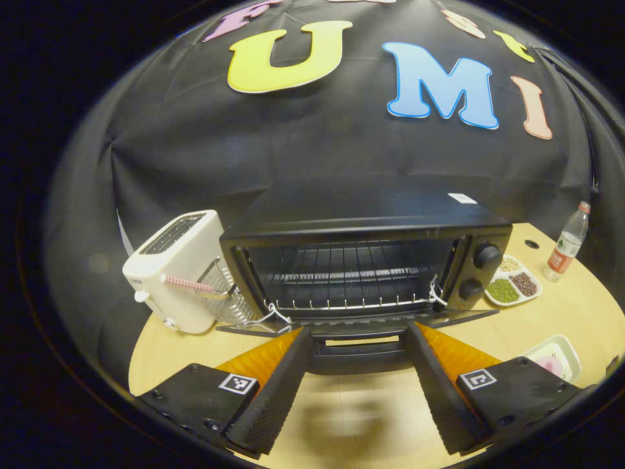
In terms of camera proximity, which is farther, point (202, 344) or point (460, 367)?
point (202, 344)

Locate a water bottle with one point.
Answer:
(566, 240)

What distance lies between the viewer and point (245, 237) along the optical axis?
207 mm

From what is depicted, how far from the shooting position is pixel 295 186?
1.220ft

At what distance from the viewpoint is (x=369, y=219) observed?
0.204 meters

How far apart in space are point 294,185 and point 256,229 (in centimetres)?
19.0

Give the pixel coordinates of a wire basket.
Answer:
(222, 296)

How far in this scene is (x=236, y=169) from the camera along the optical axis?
1.636 ft

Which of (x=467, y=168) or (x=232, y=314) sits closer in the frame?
(x=232, y=314)

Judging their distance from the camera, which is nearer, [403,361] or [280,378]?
[280,378]

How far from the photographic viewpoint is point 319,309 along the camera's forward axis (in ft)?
0.981

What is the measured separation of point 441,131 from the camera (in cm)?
40.4

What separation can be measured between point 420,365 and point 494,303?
30.4cm

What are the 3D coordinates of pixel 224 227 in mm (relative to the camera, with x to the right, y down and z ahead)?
(-269, -26, 596)

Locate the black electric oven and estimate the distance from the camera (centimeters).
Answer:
(365, 228), 18.8 centimeters

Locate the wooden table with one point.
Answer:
(588, 306)

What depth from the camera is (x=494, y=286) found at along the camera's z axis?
272 millimetres

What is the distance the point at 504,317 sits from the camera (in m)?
0.215

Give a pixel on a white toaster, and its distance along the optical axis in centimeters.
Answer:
(177, 270), 27.0 centimeters

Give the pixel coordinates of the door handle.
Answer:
(358, 358)

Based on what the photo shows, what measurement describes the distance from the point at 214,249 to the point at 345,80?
1.719 ft

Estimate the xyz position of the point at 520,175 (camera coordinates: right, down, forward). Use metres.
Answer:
(0.668, -0.236, 0.398)

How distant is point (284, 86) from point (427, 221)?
18.56 inches
